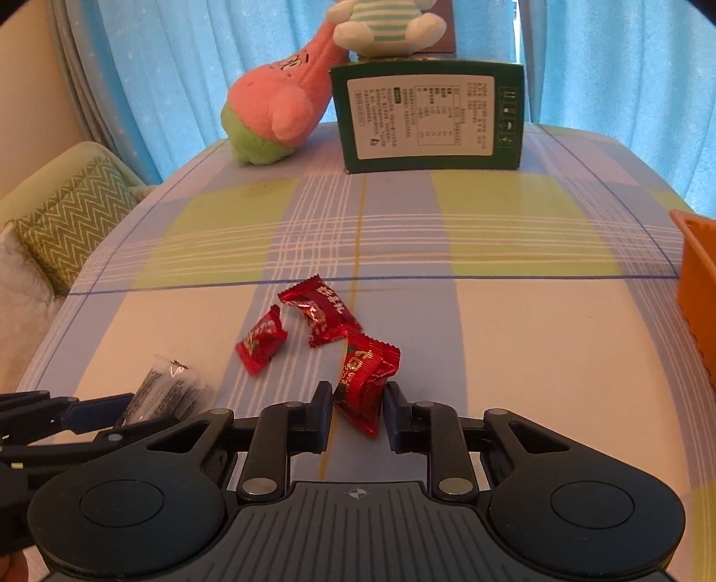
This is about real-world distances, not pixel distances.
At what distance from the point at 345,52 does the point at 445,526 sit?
50.4 cm

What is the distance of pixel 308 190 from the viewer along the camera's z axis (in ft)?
1.128

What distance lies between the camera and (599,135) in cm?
42.7

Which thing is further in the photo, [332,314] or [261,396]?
[332,314]

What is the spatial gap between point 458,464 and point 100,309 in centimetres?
34.5

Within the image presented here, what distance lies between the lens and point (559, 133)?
0.425 m

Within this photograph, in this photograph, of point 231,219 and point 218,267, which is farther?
point 231,219

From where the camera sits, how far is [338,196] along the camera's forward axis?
325 mm

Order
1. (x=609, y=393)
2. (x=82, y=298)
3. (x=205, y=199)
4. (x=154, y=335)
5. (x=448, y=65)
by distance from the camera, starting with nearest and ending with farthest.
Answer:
1. (x=609, y=393)
2. (x=154, y=335)
3. (x=448, y=65)
4. (x=82, y=298)
5. (x=205, y=199)

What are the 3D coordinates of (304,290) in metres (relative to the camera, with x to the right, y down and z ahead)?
(-0.034, -0.013, 0.222)

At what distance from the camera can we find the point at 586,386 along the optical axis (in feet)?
0.519

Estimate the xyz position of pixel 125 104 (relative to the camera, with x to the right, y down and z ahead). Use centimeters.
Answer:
(-84.9, -75.5, 84.3)

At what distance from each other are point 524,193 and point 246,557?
355 millimetres

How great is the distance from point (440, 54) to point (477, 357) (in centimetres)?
33.5

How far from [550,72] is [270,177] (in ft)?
1.825

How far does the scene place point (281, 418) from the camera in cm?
8.7

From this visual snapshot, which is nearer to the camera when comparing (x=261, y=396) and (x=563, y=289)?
(x=261, y=396)

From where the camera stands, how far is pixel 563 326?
0.617 ft

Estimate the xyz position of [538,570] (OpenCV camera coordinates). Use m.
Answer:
(0.028, 0.040, 0.034)

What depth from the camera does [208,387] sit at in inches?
7.62

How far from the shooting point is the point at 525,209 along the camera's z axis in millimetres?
276

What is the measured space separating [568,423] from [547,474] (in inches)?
4.80

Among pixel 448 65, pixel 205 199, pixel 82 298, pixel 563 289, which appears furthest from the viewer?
pixel 205 199
